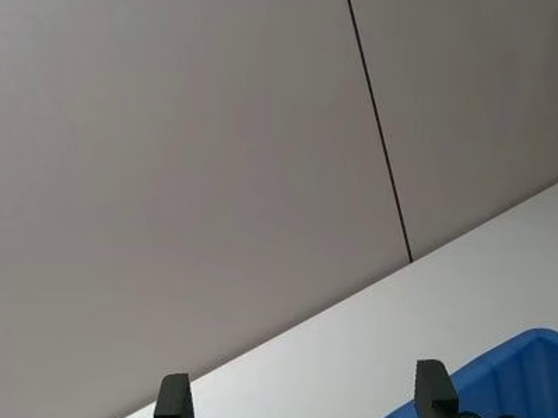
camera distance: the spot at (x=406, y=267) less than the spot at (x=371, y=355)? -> no
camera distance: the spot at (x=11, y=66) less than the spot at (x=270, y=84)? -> yes
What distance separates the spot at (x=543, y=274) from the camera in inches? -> 21.7 inches
